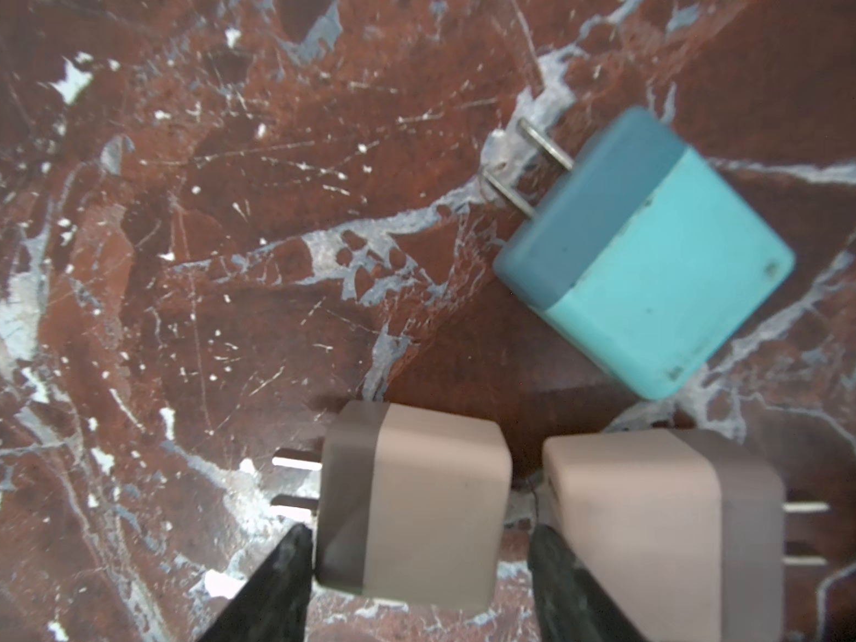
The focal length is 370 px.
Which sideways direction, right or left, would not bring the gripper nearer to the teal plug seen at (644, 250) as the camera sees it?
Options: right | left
left
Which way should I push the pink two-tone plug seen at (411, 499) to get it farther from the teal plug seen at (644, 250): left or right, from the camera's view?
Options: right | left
left
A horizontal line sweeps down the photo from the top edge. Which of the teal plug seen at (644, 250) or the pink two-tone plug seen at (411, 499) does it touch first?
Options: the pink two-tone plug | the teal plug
the teal plug
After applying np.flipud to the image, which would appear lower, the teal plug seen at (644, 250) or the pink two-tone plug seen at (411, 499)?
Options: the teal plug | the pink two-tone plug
the teal plug
